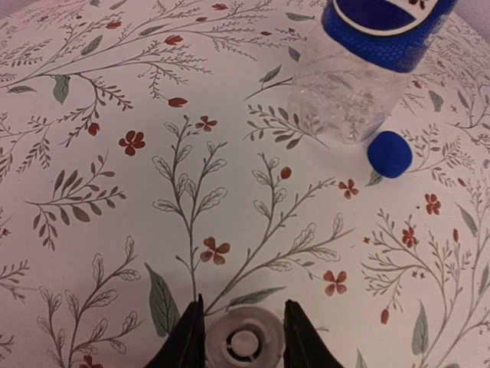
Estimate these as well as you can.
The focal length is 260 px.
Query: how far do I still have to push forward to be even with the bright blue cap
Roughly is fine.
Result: approximately 8 centimeters
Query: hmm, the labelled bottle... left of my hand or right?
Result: right
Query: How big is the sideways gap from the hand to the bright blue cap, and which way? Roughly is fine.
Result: 9 centimeters right
